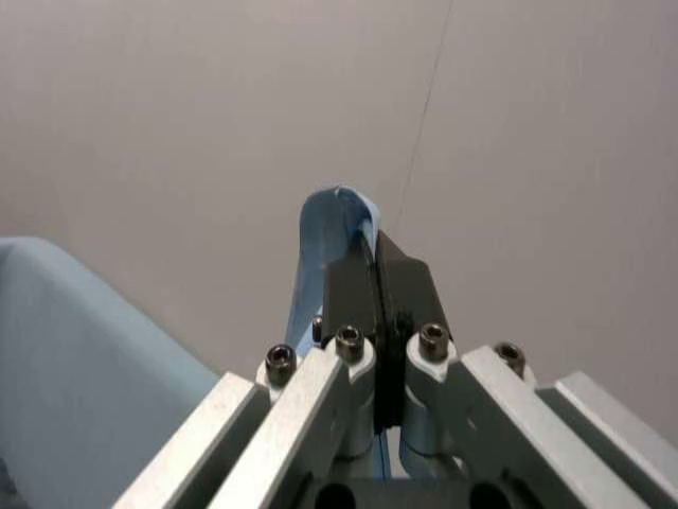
Operator: camera to the spot at [537, 355] distance pls
[A] 87.8 cm
[B] 281.5 cm
[C] 49.0 cm
[D] 157.2 cm
Robot: C
Operator: How far would I have to move to get from the spot at [660, 423] to the spot at [537, 355] in a straight line?
[A] 19.9 cm
[B] 28.2 cm
[C] 9.8 cm
[D] 14.0 cm
Robot: D
Operator: Report the depth value at the spot at [660, 423].
[A] 27.1 cm
[B] 42.2 cm
Robot: B
